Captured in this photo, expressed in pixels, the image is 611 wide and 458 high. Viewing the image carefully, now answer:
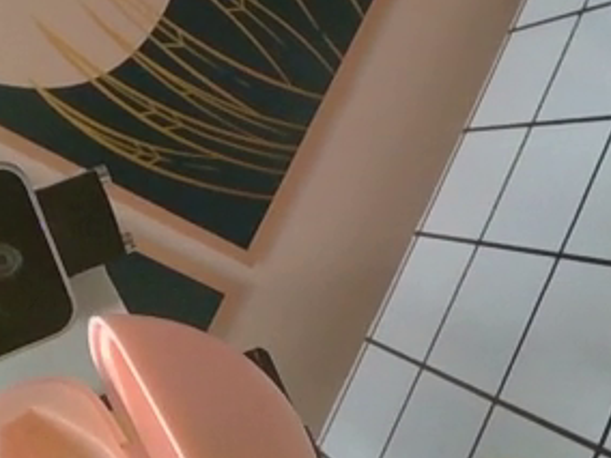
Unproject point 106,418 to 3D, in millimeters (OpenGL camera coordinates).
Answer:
(-29, -27, -124)

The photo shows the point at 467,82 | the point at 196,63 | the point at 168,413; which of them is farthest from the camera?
the point at 467,82

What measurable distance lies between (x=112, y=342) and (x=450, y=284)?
1.804ft

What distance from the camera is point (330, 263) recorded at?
2.570 ft

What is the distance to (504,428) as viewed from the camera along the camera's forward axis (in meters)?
0.516

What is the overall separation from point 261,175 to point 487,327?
27.2 centimetres

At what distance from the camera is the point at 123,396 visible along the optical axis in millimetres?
118

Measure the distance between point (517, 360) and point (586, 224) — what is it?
0.313 ft

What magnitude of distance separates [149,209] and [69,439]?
0.623 meters

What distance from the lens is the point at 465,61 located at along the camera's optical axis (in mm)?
815

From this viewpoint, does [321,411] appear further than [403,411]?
Yes

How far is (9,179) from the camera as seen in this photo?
0.621 ft

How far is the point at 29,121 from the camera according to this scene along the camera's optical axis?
700 millimetres

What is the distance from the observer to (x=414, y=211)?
0.771 meters

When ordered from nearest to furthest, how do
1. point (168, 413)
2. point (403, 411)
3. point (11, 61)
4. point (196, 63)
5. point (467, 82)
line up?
point (168, 413) < point (403, 411) < point (11, 61) < point (196, 63) < point (467, 82)

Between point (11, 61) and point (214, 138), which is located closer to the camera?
point (11, 61)

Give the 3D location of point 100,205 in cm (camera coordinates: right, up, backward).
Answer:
(-5.0, 0.6, -20.7)

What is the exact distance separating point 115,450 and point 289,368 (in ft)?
2.169

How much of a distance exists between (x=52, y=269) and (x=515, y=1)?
0.728 meters

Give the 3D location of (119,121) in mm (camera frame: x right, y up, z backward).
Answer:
(-159, 92, -723)

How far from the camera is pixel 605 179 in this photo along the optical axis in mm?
536

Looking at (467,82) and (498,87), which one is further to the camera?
(467,82)

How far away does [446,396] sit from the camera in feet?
1.924
